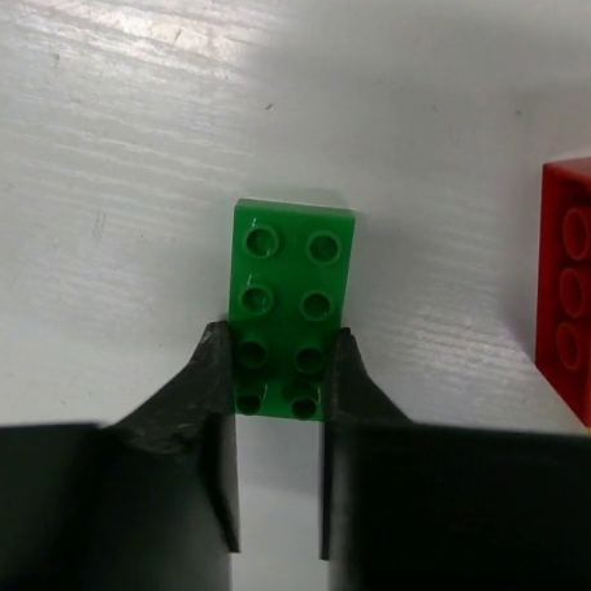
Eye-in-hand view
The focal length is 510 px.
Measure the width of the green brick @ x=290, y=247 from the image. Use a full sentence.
The green brick @ x=290, y=247 is approximately 30 mm in width.
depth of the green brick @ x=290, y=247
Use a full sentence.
The green brick @ x=290, y=247 has a depth from the camera of 133 mm.
